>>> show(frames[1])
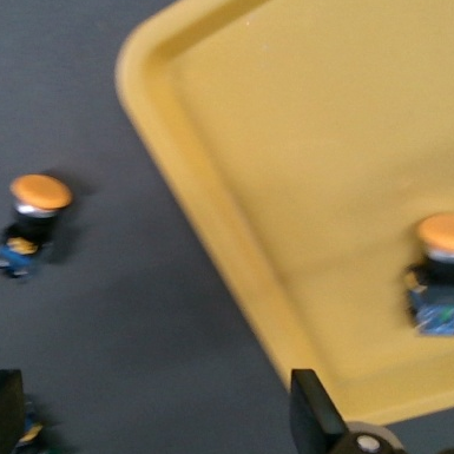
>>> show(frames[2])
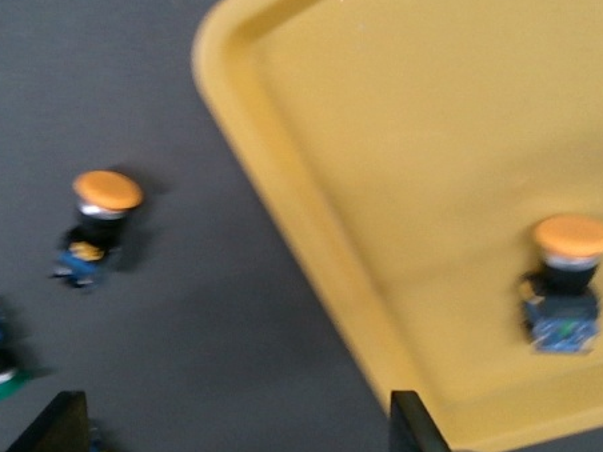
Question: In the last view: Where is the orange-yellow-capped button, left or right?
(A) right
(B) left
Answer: (B) left

